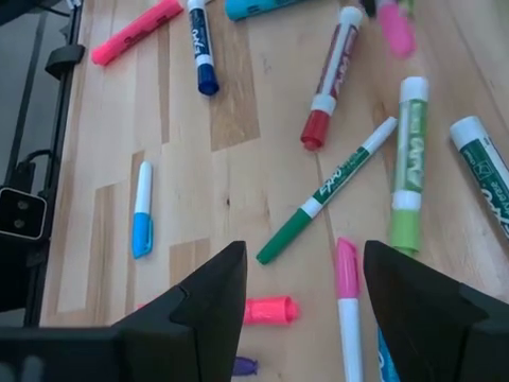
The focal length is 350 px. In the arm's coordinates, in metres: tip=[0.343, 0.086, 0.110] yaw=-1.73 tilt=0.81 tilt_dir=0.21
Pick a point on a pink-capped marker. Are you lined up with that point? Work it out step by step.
Pink-capped marker: at (346, 278)
Going straight down, the gripper lands at: (357, 290)
Error right in the picture ≈ -0.006 m
Error up in the picture ≈ 0.007 m
Picture right, in the arm's axes = (cos(yaw), sin(yaw)) = (cos(-1.73), sin(-1.73)) = (-0.159, -0.987)
Picture up, in the arm's axes = (-sin(yaw), cos(yaw)) = (0.987, -0.159)
Move = error right * picture right + error up * picture up = -0.006 * (-0.159, -0.987) + 0.007 * (0.987, -0.159) = (0.008, 0.005) m
Target = tip + move = (0.343, 0.086) + (0.008, 0.005) = (0.351, 0.091) m
Length of the move = sqrt(0.008^2 + 0.005^2) = 0.009 m
Lined up (within 0.02 m)? 0.009 < 0.02, so yes
